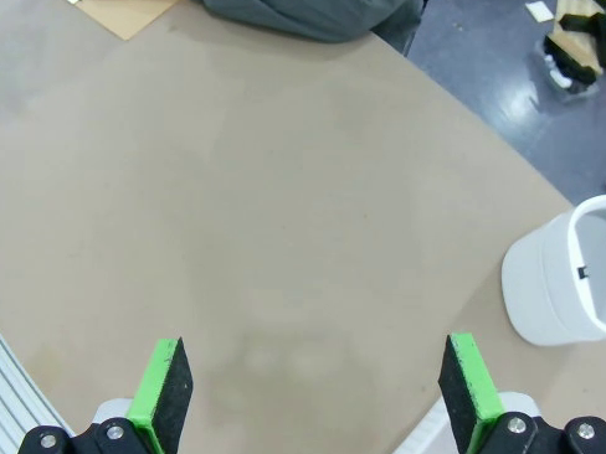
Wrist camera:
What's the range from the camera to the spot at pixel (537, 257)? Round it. roughly 40 cm
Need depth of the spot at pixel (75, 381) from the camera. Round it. roughly 42 cm
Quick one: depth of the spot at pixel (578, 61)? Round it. roughly 157 cm
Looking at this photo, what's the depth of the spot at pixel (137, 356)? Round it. roughly 43 cm
